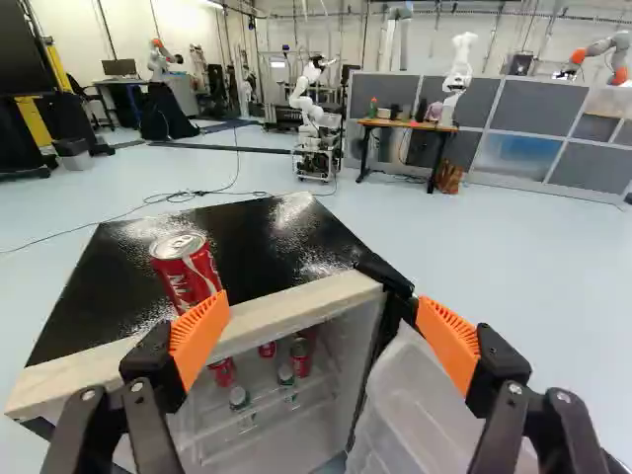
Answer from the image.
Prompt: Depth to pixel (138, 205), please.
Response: About 227.2 centimetres.

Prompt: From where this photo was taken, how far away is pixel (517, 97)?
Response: About 264.0 centimetres.

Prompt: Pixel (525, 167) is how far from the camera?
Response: About 293.8 centimetres.

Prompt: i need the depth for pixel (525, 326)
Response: About 131.2 centimetres.

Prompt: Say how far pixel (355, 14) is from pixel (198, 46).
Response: About 434.4 centimetres.

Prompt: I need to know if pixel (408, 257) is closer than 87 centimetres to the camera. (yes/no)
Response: No.

